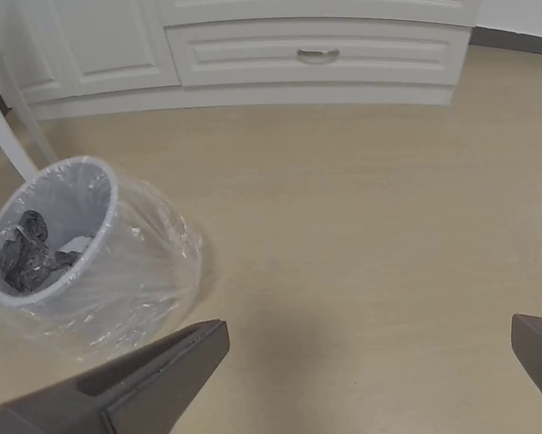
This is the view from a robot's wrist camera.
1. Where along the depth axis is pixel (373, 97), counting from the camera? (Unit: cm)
Roughly 78.0 centimetres
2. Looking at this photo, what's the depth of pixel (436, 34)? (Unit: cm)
Roughly 57.8 centimetres
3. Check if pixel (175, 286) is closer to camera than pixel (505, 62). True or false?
True
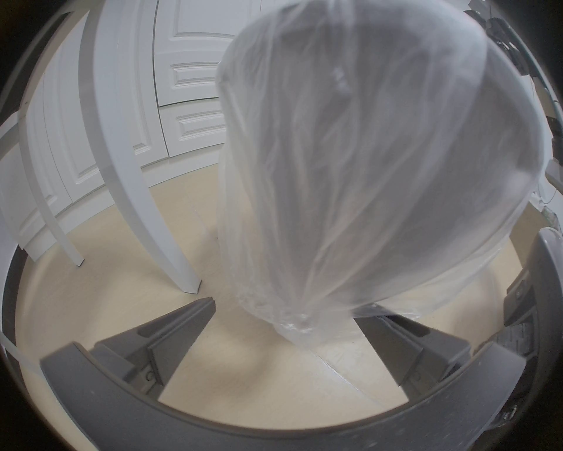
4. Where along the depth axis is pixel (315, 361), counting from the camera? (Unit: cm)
Roughly 14.2 centimetres
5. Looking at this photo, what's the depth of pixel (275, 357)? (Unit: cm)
Roughly 14.6 centimetres
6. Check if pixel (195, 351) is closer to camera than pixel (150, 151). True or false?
True
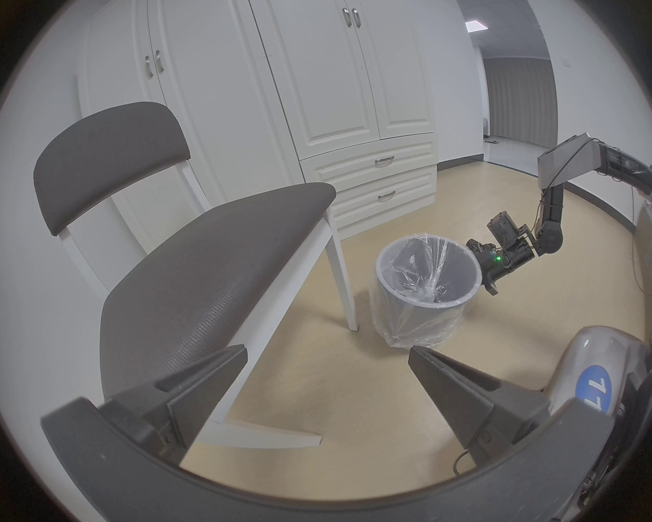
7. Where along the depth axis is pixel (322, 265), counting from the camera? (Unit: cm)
Roughly 83.6 centimetres
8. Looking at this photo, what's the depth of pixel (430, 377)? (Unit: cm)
Roughly 6.6 centimetres
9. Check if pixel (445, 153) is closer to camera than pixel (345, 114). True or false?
False
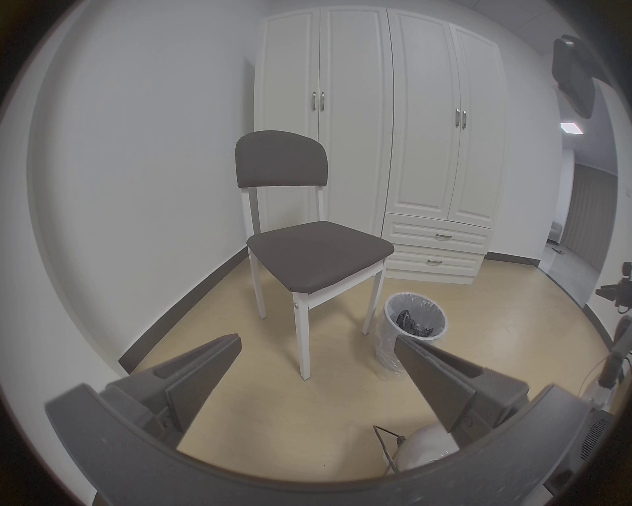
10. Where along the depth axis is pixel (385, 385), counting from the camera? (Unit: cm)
Roughly 49.0 centimetres
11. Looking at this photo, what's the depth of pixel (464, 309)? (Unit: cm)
Roughly 78.6 centimetres
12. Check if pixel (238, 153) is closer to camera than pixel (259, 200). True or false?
True
